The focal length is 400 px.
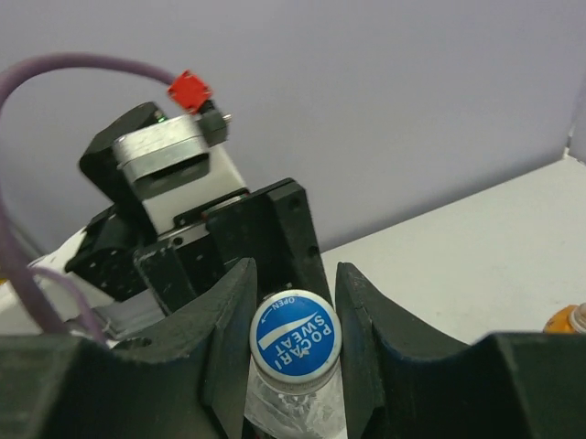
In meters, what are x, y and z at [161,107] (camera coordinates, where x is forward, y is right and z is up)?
(0.568, -0.186, 0.159)

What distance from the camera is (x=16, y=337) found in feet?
0.114

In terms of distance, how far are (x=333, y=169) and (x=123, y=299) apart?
0.450 m

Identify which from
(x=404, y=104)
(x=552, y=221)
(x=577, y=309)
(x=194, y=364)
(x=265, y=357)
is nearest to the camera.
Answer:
(x=194, y=364)

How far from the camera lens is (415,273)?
2.359 feet

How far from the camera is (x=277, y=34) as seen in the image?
1.789ft

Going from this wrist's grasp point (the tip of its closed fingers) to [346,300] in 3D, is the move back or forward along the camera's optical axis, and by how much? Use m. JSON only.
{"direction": "back", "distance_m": 0.036}

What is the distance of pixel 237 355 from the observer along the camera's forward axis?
106 mm

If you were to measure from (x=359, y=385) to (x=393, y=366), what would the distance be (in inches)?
1.37

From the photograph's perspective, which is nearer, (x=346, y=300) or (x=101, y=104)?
(x=346, y=300)

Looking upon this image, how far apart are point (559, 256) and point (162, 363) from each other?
78.4cm

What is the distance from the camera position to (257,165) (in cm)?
66.1

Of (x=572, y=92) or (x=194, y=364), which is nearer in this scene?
(x=194, y=364)

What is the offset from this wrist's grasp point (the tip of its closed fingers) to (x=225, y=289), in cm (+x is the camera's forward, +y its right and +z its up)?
(-3.8, -2.0, -0.2)

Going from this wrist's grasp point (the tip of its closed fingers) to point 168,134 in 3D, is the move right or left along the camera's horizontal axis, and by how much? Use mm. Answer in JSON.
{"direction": "left", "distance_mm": 63}

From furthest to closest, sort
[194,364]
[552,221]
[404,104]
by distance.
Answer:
[552,221], [404,104], [194,364]

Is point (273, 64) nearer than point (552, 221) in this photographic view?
Yes

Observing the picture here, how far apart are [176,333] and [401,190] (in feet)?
2.439

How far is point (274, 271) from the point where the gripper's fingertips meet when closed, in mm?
114

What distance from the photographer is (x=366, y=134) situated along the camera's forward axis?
0.682m

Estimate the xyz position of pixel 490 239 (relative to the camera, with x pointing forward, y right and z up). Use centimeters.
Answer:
(73.3, 37.0, -3.7)

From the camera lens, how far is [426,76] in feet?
2.119

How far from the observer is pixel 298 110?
620mm

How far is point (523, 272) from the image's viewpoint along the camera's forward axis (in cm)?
66.5

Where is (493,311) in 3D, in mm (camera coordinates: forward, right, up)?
(626, 323, -148)

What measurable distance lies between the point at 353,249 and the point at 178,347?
2.439 feet

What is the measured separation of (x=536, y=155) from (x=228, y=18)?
691 millimetres
